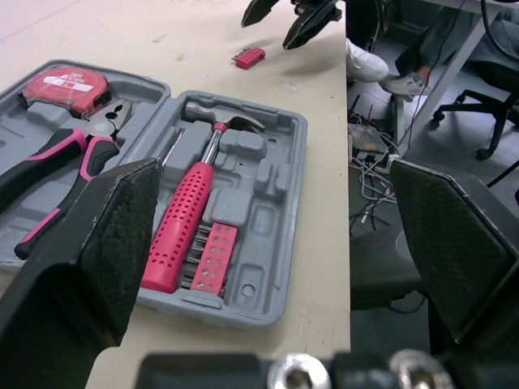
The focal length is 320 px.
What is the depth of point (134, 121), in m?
0.257
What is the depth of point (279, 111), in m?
0.284
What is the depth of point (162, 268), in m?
0.177
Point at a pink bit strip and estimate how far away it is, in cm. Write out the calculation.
Position in the image: (212, 255)
Opposite edges: (201, 254), (228, 263)
Span in the image = sqrt((228 - 201)**2 + (263 - 254)**2) = 28 px
Physical span ~ 1.7 cm
Depth = focal length * physical span / span in the image = 320 * 1.7 / 28 = 19.4 cm
